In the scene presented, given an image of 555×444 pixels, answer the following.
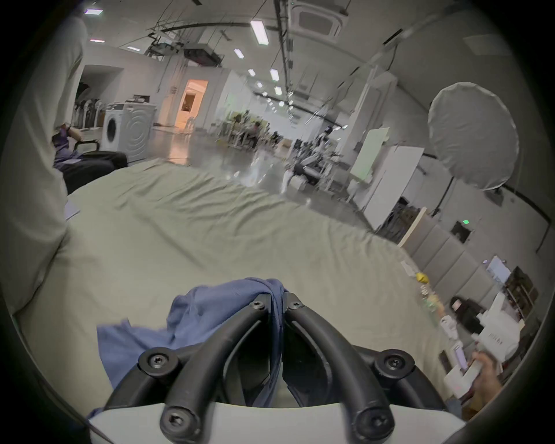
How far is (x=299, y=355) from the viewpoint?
0.071m

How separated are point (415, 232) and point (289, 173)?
11.484ft

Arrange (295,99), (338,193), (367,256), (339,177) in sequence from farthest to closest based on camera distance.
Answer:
(295,99) → (339,177) → (338,193) → (367,256)

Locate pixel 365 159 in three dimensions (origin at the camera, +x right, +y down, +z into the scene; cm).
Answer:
(220.3, -159.1, 359.1)

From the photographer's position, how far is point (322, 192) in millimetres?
3813

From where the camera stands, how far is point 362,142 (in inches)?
190.73

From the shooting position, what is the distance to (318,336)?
0.059 meters

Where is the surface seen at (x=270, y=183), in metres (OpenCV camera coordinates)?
(-0.140, -0.711, 2.939)

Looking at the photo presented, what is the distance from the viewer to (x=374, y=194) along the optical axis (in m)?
3.196

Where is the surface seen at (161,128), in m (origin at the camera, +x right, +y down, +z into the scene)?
(-4.463, -3.630, 4.596)

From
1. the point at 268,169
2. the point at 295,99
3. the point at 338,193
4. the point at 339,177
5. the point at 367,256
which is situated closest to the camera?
the point at 367,256

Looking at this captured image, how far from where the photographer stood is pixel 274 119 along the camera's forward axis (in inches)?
244.83

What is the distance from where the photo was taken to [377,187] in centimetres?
311.9

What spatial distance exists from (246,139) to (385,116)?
17.380ft

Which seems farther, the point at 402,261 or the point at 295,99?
the point at 295,99

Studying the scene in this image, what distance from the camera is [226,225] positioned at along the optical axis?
0.556 m

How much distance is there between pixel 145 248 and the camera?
0.331 m

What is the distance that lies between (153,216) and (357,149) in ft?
19.839

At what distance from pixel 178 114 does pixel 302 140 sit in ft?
17.559

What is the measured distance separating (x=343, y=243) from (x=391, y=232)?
3.976m

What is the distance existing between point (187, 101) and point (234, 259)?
7.730 m

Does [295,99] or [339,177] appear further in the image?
[295,99]

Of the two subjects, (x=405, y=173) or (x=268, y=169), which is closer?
(x=405, y=173)
